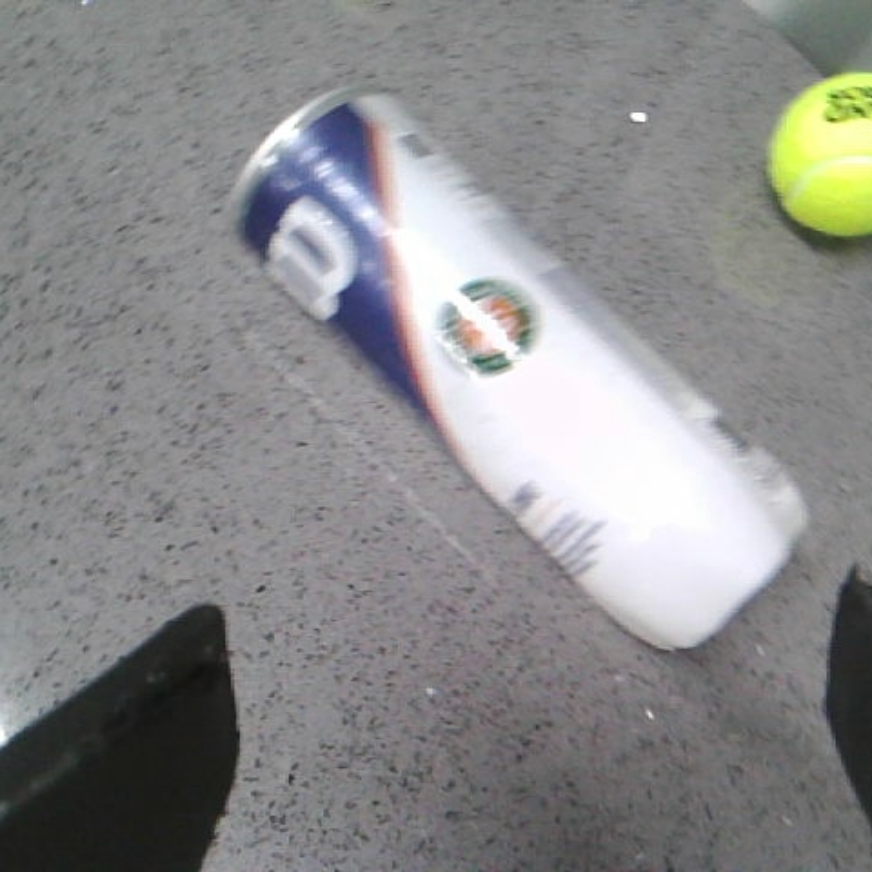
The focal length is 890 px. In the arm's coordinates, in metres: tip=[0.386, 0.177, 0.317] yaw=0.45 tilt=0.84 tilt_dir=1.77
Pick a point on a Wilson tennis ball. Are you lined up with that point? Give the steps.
Wilson tennis ball: pixel (854, 155)
Going straight down, the gripper lands at: (376, 773)
Error right in the image ≈ 0.172 m
Error up in the image ≈ 0.228 m
Image right, in the arm's axes = (cos(yaw), sin(yaw)) = (cos(0.45), sin(0.45)) = (0.900, 0.435)
Image up, in the arm's axes = (-sin(yaw), cos(yaw)) = (-0.435, 0.900)
Move = error right × image right + error up × image up = 0.172 × (0.900, 0.435) + 0.228 × (-0.435, 0.900) = (0.056, 0.280) m
Goal = tip + move = (0.386, 0.177) + (0.056, 0.280) = (0.442, 0.457) m
Distance to move = √(0.056² + 0.280²) = 0.286 m
Lined up (within 0.02 m)? 0.286 ≥ 0.02, so no
